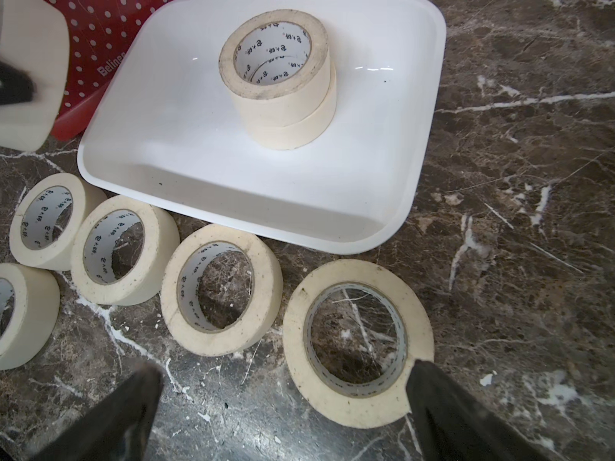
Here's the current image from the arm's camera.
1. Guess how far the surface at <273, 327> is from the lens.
255 mm.
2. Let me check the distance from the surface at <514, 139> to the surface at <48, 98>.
411 mm.
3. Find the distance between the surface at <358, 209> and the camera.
274 mm.
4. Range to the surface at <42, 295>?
286 mm.
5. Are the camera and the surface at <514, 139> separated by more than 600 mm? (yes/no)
No.
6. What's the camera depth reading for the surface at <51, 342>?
289 mm.
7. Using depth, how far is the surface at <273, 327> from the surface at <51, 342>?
282 mm.
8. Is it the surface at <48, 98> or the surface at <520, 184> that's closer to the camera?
The surface at <48, 98>.
